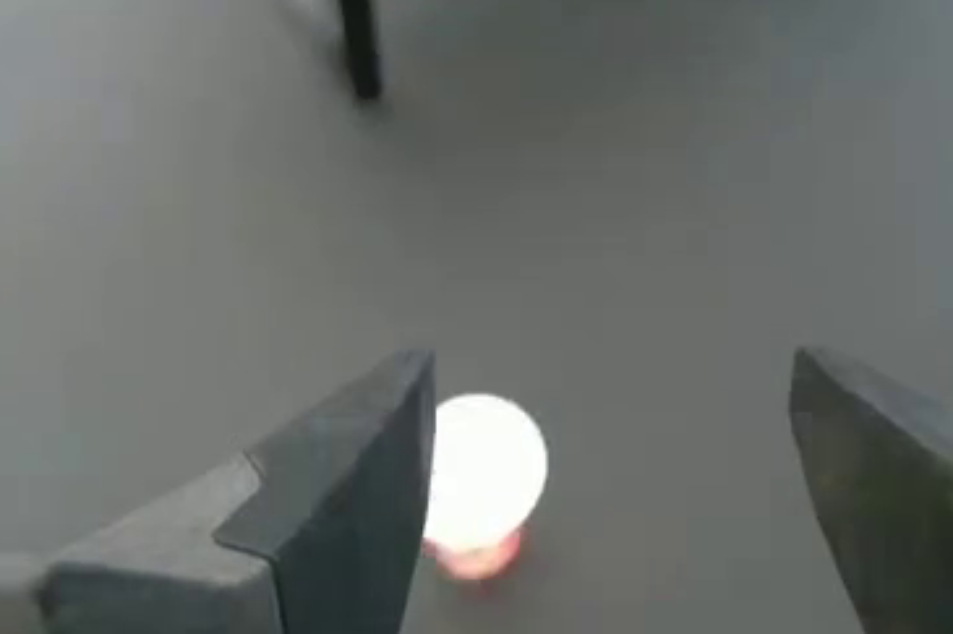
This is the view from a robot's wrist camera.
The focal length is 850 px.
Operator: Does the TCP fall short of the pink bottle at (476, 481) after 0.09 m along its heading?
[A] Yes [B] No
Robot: [B] No
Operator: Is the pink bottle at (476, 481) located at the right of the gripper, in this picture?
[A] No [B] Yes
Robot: [A] No
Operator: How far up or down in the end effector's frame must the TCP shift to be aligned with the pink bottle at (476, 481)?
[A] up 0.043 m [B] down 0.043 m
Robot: [B] down 0.043 m
